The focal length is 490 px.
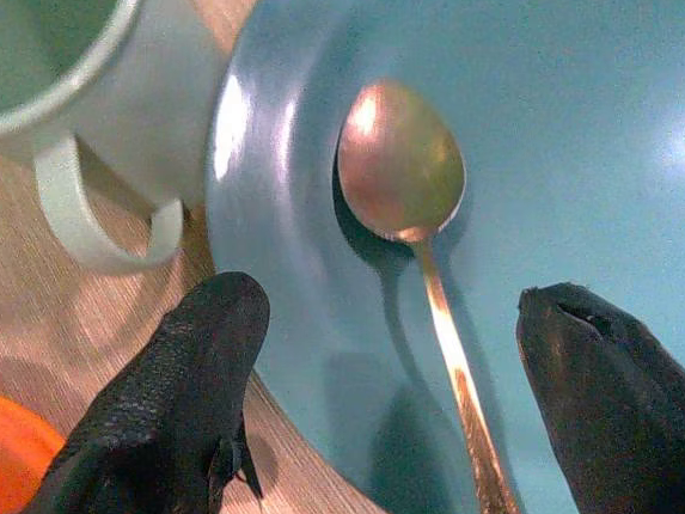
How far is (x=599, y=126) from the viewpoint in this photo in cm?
15.7

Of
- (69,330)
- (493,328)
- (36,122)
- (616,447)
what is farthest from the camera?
(69,330)

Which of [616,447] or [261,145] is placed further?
[261,145]

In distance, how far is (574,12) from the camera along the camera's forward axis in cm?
16.1

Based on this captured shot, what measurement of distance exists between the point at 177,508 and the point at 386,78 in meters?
0.14

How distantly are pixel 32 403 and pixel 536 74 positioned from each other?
0.22 meters

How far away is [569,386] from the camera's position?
8.2 cm

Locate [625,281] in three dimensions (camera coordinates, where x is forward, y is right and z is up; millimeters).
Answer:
(145, 86, -7)

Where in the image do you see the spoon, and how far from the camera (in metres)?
[413,227], 0.156 metres

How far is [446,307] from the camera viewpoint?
5.88 inches

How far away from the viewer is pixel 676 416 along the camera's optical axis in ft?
0.20

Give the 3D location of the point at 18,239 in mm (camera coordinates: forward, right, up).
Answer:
(203, -135, 7)

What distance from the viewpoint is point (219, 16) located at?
0.20 m

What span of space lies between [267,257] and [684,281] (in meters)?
0.12

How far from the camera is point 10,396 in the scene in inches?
7.56

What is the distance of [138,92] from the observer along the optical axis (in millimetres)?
128

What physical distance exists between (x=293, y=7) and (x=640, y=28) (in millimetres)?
114

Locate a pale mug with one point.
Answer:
(71,102)

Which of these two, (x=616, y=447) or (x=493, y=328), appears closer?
(x=616, y=447)
